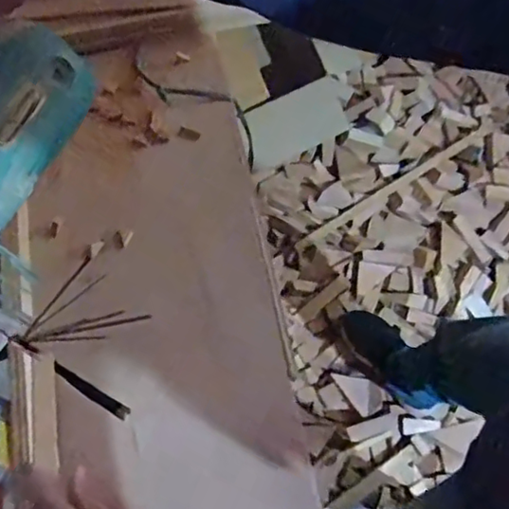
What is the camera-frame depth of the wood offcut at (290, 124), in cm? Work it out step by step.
Opposite edges: (249, 135), (347, 91)
Physical size across the view ≈ 27.3 cm
Size in the image = √((347 - 249)² + (135 - 91)²) = 107 px
Focal length ≈ 590 px
Depth = focal length × physical size / size in the image = 590 × 27.3 / 107 = 150.5 cm
